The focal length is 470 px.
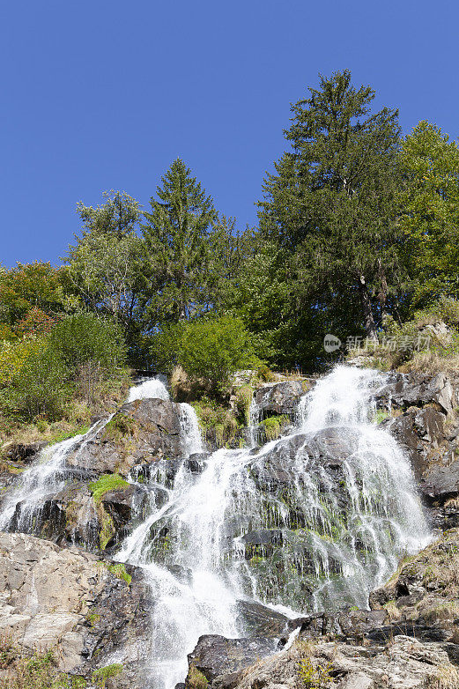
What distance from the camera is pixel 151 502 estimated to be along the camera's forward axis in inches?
527

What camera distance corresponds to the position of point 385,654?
17.1 feet

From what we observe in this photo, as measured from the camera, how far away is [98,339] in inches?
872

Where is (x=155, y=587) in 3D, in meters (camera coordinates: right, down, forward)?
(-1.57, 5.16, 10.03)

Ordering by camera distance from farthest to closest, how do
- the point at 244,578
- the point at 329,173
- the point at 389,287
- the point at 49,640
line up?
1. the point at 329,173
2. the point at 389,287
3. the point at 244,578
4. the point at 49,640

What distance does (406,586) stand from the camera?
881 centimetres

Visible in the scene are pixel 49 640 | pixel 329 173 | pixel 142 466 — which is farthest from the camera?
pixel 329 173

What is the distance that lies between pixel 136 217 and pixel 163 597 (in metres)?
32.2

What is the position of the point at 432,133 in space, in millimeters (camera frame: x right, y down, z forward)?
(10992, -11451, 25545)

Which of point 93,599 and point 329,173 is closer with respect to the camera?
point 93,599

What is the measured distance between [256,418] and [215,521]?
21.6 feet

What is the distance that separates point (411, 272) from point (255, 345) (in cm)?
882

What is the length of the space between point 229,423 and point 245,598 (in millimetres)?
9017

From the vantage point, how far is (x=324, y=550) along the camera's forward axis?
36.0ft

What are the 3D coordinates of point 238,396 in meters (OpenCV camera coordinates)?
(0.37, 2.17, 19.84)

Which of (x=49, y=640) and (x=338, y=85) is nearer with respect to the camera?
(x=49, y=640)

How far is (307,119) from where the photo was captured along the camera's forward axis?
2856cm

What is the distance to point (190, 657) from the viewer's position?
7497 mm

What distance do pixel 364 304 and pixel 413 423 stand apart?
11061mm

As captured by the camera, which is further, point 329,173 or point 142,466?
point 329,173

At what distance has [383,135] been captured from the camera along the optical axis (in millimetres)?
29862

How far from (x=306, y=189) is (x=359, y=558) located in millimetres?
21138

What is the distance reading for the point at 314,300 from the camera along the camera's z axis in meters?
25.9
